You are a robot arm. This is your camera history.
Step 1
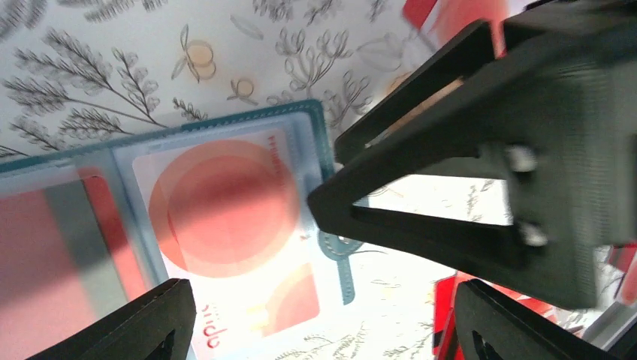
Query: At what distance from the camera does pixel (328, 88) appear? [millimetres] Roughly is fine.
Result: Approximately 148 mm.
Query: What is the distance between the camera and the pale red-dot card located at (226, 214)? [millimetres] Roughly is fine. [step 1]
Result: Approximately 123 mm.
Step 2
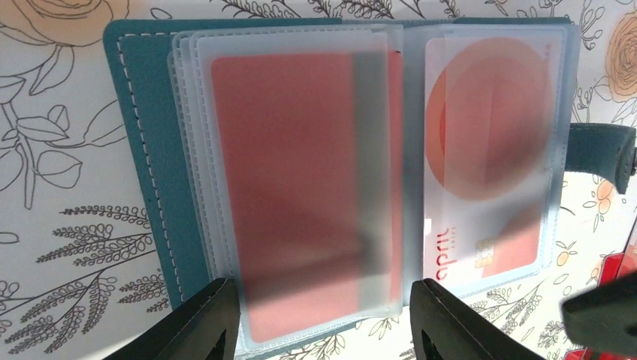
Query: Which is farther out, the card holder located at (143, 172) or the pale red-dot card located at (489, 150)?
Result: The pale red-dot card.
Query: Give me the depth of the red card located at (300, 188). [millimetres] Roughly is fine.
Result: Approximately 91 mm.
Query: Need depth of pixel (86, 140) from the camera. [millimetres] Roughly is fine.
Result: Approximately 79 mm.
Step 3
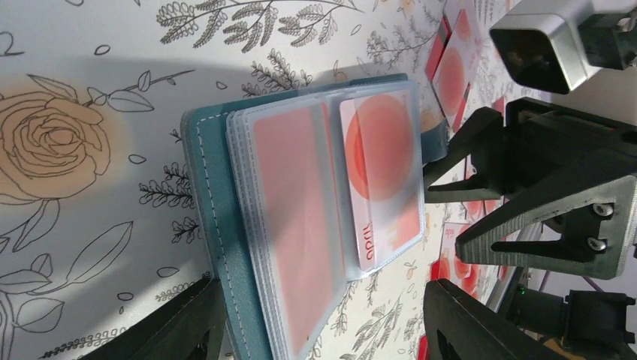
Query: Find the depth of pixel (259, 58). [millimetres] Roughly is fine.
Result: Approximately 124 mm.
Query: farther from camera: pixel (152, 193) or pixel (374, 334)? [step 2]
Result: Pixel (374, 334).
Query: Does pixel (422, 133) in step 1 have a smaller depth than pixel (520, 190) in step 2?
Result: Yes.
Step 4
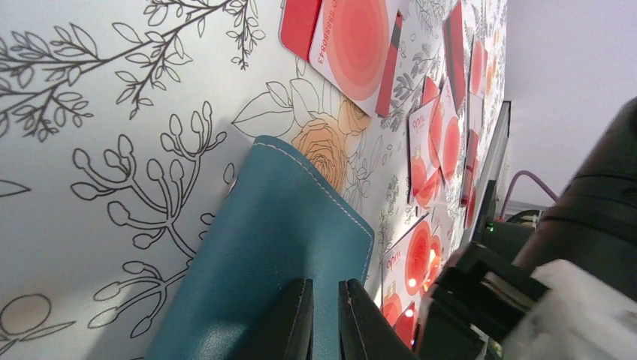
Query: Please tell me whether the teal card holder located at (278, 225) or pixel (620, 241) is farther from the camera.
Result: Pixel (620, 241).
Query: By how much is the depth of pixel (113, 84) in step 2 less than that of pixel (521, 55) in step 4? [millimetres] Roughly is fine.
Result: 486 mm.
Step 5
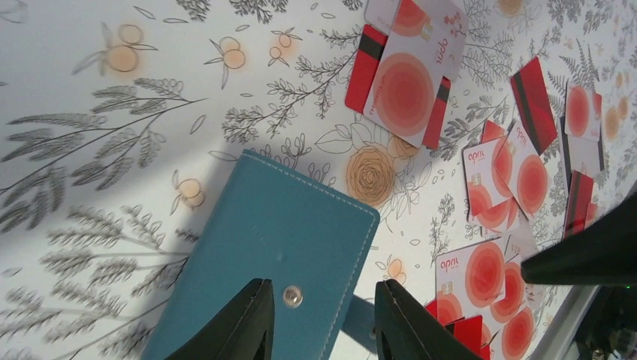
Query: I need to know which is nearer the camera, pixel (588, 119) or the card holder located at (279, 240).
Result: The card holder located at (279, 240).
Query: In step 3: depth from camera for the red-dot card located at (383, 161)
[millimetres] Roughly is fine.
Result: Approximately 167 mm.
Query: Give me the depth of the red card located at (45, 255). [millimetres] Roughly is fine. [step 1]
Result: Approximately 101 mm.
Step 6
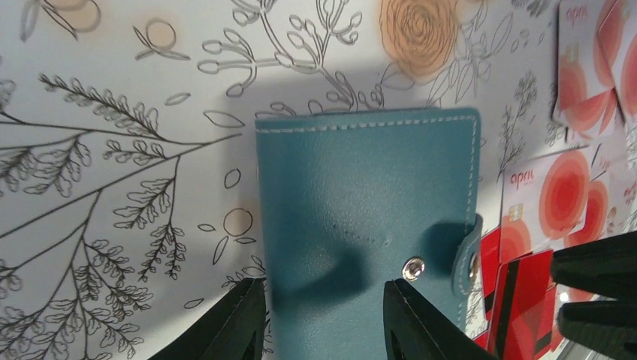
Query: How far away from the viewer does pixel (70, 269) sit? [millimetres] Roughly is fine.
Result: Approximately 81 mm.
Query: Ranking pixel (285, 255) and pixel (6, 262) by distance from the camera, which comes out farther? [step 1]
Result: Pixel (285, 255).
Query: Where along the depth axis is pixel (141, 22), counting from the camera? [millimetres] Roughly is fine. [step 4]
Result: Approximately 65 mm.
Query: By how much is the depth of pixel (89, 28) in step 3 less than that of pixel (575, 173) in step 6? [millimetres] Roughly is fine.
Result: 112 mm.
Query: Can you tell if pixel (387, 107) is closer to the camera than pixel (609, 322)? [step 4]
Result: No.
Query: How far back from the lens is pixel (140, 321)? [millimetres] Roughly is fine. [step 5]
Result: Approximately 141 mm.
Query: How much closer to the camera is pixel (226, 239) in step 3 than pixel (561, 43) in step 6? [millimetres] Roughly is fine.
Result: 68 mm.
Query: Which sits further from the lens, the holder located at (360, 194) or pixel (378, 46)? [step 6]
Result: Pixel (378, 46).
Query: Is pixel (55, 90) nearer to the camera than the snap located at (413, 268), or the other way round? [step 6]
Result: Pixel (55, 90).
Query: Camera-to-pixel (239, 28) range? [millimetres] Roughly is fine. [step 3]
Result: Approximately 116 mm.
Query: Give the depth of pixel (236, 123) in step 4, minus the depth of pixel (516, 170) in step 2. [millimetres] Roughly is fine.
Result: -29 mm.
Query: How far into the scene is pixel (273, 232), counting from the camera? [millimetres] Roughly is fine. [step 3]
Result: Approximately 108 mm.
